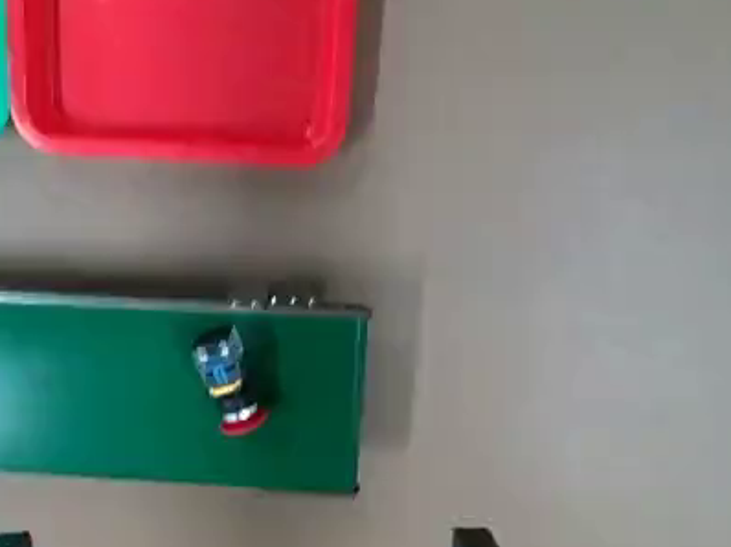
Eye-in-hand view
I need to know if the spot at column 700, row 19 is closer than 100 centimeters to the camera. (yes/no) Yes
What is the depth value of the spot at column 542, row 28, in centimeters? From the lens, the spot at column 542, row 28 is about 57.6 centimeters away.
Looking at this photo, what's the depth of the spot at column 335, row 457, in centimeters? The distance from the camera to the spot at column 335, row 457 is 57.1 centimeters.
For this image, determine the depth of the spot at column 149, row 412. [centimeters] Measured from the camera, the spot at column 149, row 412 is 55.3 centimeters away.
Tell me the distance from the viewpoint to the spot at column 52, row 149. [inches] The spot at column 52, row 149 appears at a camera distance of 21.2 inches.
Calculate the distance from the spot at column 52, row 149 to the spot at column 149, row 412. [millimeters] The actual distance between the spot at column 52, row 149 and the spot at column 149, row 412 is close to 222 millimeters.
